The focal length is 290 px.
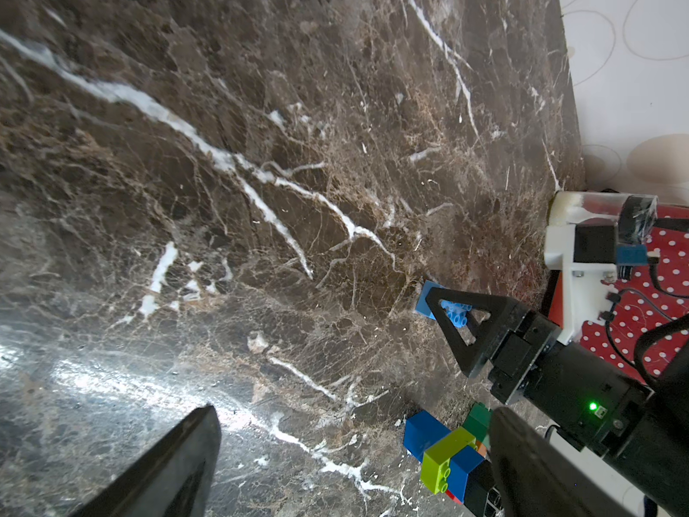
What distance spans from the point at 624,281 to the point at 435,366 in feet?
1.098

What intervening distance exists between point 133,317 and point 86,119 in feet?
0.293

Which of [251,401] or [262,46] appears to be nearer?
[262,46]

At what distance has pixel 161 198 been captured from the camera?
150 mm

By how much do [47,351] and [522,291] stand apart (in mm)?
516

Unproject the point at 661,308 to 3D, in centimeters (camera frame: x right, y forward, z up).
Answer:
(44.2, 39.3, -6.5)

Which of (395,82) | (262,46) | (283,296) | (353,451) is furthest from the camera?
(353,451)

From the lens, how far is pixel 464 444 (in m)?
0.295

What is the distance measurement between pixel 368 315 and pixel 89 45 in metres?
0.226

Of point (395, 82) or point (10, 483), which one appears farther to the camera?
point (395, 82)

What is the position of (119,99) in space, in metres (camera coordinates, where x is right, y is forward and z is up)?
(-0.102, 0.134, 0.068)

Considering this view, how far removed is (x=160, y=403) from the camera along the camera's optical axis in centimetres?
17.0

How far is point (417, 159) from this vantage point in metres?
0.252

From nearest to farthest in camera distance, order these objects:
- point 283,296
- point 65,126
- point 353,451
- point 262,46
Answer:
point 65,126, point 262,46, point 283,296, point 353,451

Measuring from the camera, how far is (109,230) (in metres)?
0.141

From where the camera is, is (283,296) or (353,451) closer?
(283,296)

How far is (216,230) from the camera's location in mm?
168

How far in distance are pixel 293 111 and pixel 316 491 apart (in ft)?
0.965

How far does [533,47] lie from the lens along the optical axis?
1.064ft

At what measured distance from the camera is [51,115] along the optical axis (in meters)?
0.123

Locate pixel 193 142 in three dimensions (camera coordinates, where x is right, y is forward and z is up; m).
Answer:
(-0.079, 0.153, 0.057)

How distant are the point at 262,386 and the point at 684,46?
1.970 feet

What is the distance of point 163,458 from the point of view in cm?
7.3
